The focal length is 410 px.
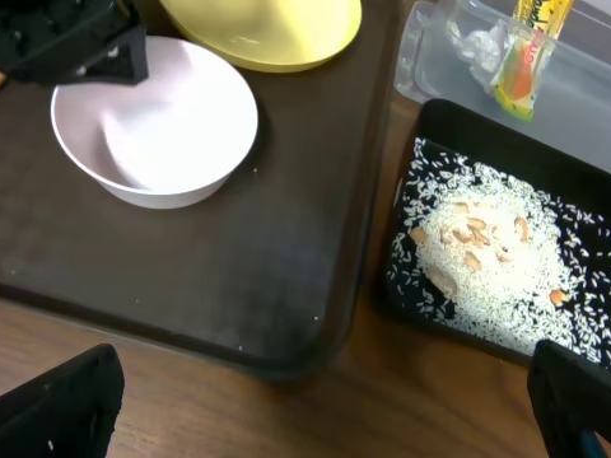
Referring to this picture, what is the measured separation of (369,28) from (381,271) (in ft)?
0.826

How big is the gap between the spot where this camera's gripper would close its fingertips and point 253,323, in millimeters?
177

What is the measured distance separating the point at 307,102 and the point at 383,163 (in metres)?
0.083

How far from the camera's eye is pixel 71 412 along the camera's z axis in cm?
8.4

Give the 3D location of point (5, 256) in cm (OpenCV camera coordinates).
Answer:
(-17.7, 1.6, 24.7)

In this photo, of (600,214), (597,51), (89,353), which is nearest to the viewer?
(89,353)

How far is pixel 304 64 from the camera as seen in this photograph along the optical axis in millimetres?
348

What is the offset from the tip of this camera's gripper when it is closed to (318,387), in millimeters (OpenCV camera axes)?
(6, 66, 167)

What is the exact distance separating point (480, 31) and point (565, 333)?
27.3 cm

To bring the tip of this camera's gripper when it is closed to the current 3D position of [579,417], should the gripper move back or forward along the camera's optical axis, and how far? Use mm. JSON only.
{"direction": "back", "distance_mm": 23}

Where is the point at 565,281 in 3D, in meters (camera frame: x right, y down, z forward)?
(0.218, 0.044, 0.337)

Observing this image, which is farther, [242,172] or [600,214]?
[600,214]

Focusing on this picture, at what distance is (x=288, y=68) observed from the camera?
346mm

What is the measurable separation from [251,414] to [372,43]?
1.117ft

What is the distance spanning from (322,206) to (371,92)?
0.130 m

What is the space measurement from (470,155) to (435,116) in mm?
50

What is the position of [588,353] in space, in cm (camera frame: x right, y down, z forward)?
(22.3, 9.8, 31.6)

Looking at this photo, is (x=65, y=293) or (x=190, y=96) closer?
(x=65, y=293)

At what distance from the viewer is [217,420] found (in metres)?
0.241

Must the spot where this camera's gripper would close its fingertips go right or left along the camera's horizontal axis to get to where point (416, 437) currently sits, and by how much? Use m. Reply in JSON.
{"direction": "right", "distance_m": 0.070}

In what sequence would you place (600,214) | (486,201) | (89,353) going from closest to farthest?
(89,353) < (486,201) < (600,214)

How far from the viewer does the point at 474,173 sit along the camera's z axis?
0.361 meters

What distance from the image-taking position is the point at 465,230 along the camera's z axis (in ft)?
1.089

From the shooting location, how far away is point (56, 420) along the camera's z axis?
0.079 metres

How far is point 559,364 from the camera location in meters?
0.079

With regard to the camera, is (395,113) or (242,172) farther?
(395,113)

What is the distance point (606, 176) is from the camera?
352 millimetres
